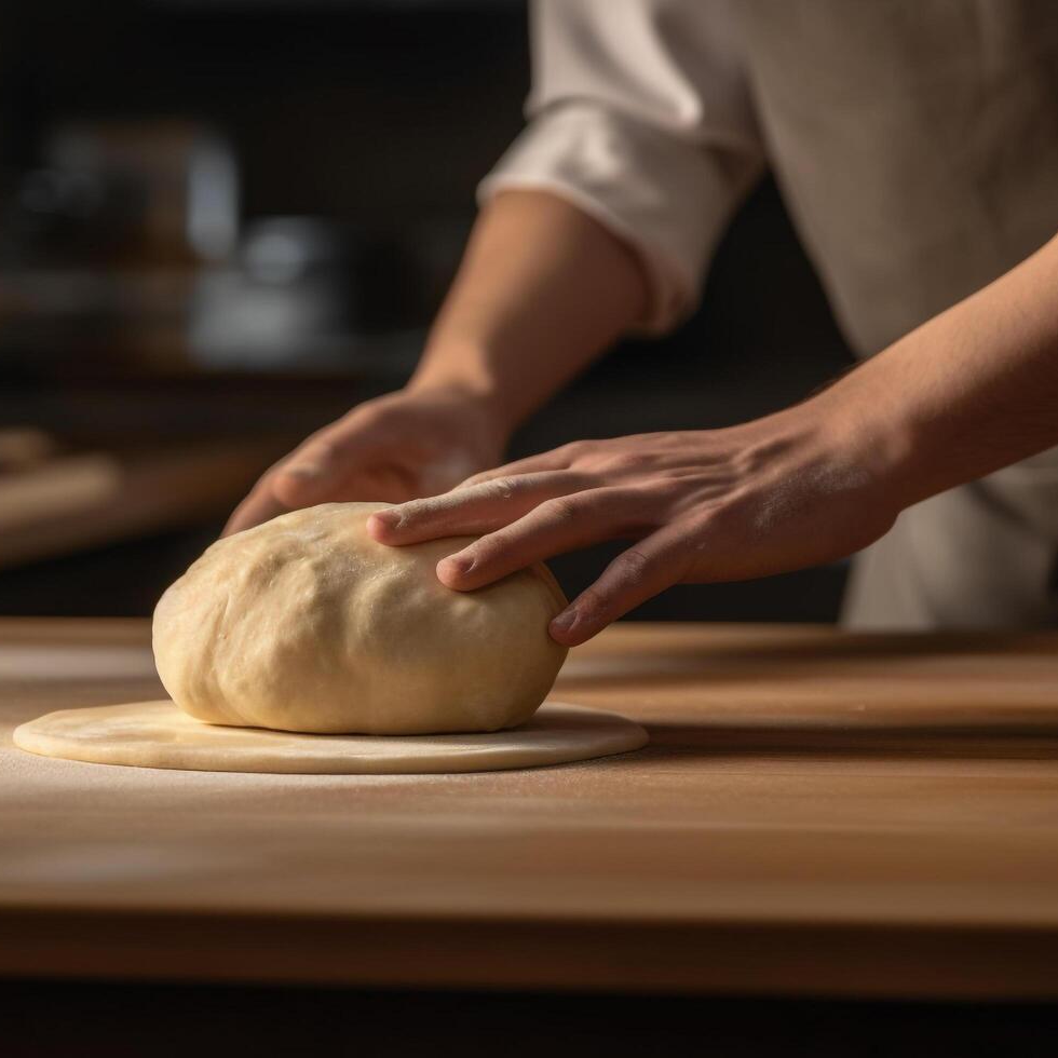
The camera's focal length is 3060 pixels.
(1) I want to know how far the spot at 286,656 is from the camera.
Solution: 122 cm
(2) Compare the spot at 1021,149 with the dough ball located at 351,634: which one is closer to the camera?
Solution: The dough ball located at 351,634
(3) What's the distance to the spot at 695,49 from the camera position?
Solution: 180 cm
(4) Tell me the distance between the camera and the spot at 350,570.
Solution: 126 cm
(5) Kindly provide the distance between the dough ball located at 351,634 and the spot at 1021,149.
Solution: 66 cm
